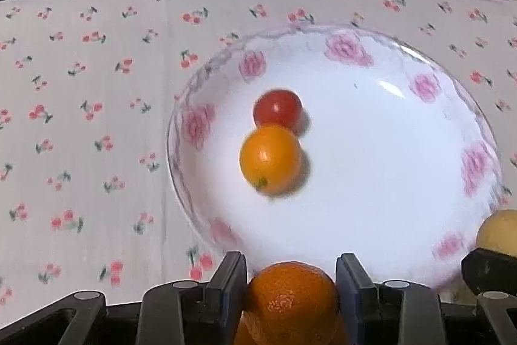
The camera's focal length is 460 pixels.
the smooth orange fruit near 270,159 width estimate (cm) = 3
lens-to-smooth orange fruit near 270,159 distance (cm) = 23
greater camera distance (the brown-yellow fruit near 509,233, the white flowered plate) = white flowered plate
